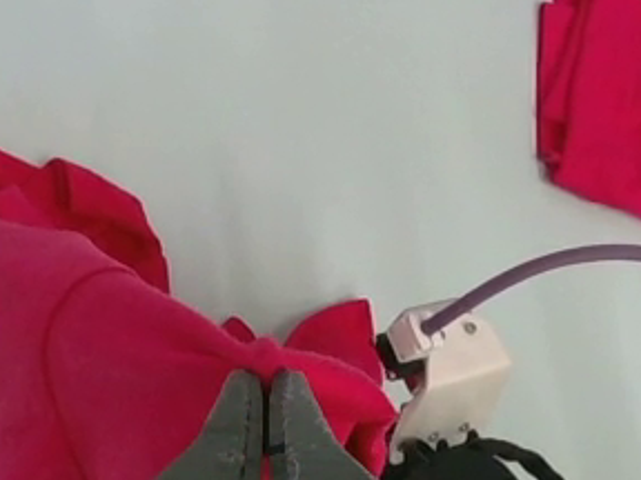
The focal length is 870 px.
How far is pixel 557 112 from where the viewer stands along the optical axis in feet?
2.516

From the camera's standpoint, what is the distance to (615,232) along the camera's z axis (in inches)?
30.67

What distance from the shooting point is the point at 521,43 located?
0.784m

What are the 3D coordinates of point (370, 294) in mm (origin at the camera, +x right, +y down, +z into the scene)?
(36, 41, 647)

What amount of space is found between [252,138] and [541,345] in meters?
0.289

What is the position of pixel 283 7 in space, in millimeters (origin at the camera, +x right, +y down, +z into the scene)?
(-29, -178, 677)

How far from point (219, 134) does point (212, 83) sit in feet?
0.129

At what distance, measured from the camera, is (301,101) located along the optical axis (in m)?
0.662

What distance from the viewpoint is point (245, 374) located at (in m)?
0.136

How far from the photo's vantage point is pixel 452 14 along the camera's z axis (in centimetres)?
75.5

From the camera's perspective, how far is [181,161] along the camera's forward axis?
0.604m

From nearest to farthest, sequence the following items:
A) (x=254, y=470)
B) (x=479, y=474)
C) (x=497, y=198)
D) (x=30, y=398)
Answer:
1. (x=254, y=470)
2. (x=30, y=398)
3. (x=479, y=474)
4. (x=497, y=198)

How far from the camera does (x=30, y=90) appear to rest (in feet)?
1.858

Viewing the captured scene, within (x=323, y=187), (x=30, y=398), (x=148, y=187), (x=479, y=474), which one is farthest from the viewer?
(x=323, y=187)

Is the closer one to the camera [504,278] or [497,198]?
[504,278]

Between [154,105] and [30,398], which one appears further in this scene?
[154,105]

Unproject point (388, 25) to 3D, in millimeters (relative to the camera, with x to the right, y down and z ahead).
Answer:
(54, -174, 721)

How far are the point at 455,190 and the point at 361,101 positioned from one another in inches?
4.11

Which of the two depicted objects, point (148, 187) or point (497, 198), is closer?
point (148, 187)

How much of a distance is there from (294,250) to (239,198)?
0.054 meters

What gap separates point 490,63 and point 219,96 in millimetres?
259

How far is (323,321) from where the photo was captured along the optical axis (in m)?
0.613
